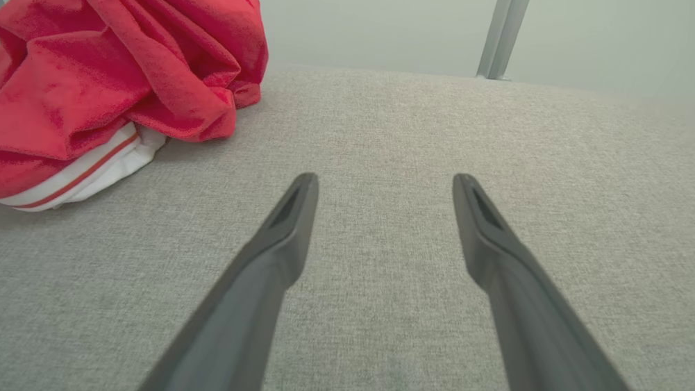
Prompt: Find the depth of the crumpled garment @ (x=112, y=58). I need it in cm.
Response: approximately 20cm

Prompt: From the camera, how far is pixel (x=607, y=284) (cm)?
Response: approximately 18cm

Prompt: Pixel (x=201, y=153) — depth (cm)?
Response: approximately 25cm

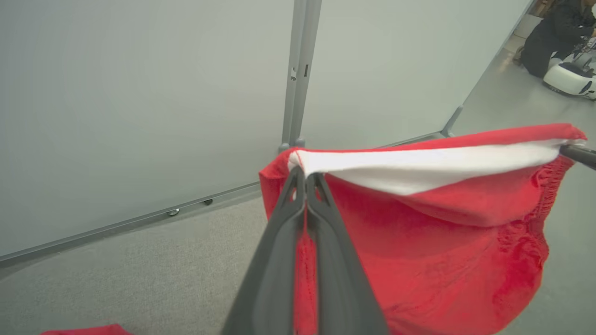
Prompt: Find the depth of pixel (x=255, y=230). I need it in cm.
Response: approximately 36cm

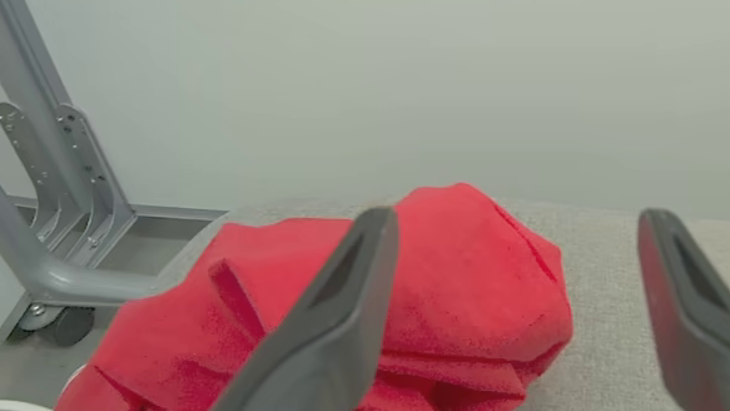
Prompt: Find the depth of pixel (x=215, y=10). I need it in cm.
Response: approximately 59cm

